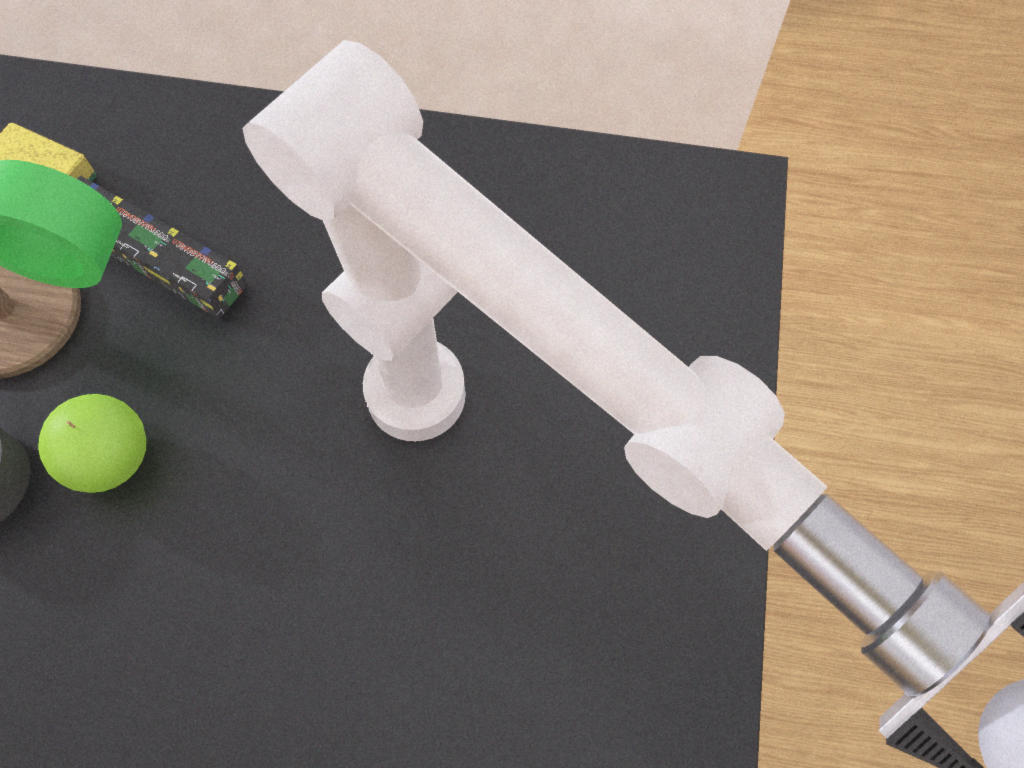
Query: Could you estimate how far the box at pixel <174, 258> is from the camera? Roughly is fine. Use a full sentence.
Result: Measured from the camera, the box at pixel <174, 258> is 0.82 meters away.
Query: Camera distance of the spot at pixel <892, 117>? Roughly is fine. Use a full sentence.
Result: The camera is separated from the spot at pixel <892, 117> by 1.95 meters.
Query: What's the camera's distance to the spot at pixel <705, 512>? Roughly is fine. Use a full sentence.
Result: From the viewpoint of this photo, the spot at pixel <705, 512> is 0.54 meters away.
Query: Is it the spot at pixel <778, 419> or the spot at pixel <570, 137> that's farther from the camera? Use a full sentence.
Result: Seen from the camera, of the spot at pixel <778, 419> and the spot at pixel <570, 137> the further one is the spot at pixel <570, 137>.
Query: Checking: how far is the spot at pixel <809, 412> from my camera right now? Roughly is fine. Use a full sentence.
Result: Measured from the camera, the spot at pixel <809, 412> is 1.68 meters away.
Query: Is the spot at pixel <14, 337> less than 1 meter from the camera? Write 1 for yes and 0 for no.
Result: 1
